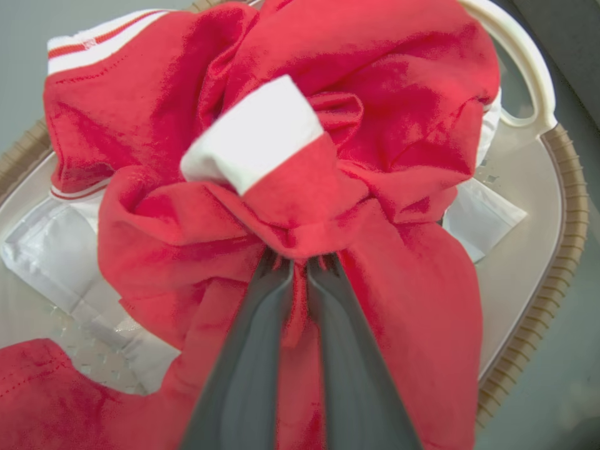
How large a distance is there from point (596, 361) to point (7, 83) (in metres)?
0.693

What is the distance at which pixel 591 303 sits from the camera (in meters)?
0.357

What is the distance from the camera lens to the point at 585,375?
1.128ft

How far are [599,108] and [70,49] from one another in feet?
1.512

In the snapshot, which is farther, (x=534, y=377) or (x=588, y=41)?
(x=534, y=377)

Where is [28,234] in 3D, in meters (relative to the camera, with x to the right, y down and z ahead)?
(-0.130, 0.005, 0.139)

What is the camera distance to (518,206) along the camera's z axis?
0.665ft

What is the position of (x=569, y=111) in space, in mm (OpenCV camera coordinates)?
(320, -135, 353)

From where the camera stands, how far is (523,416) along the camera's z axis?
1.059 feet

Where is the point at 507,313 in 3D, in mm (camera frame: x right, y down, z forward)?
(115, 49, 170)

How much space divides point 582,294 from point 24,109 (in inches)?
24.71

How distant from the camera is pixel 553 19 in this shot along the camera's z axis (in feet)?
0.987

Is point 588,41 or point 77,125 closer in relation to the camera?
point 77,125

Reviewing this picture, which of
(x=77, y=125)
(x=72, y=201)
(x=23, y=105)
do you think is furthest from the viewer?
(x=23, y=105)

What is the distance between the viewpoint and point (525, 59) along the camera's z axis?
162 millimetres

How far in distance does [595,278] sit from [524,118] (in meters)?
0.312

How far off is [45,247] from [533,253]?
0.271 m

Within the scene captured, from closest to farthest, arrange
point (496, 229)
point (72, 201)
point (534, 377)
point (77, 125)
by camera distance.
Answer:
point (77, 125) < point (72, 201) < point (496, 229) < point (534, 377)

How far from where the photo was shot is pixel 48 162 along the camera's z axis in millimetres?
133

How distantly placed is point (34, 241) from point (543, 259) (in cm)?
27.4

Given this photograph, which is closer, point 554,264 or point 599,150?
point 554,264

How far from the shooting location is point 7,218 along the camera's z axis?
0.425 ft

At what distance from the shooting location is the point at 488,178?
0.216 metres
